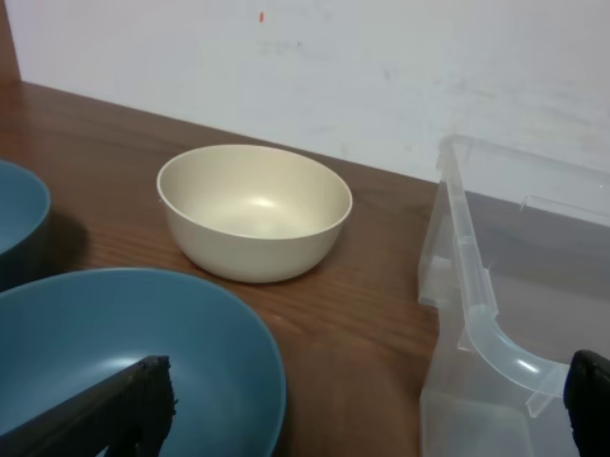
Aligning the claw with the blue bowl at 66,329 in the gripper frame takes 17.7 cm left and 9.0 cm down.
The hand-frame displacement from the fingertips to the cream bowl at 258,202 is 10.9 cm left, 9.5 cm down and 33.6 cm forward.
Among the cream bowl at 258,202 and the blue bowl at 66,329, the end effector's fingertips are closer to the blue bowl.
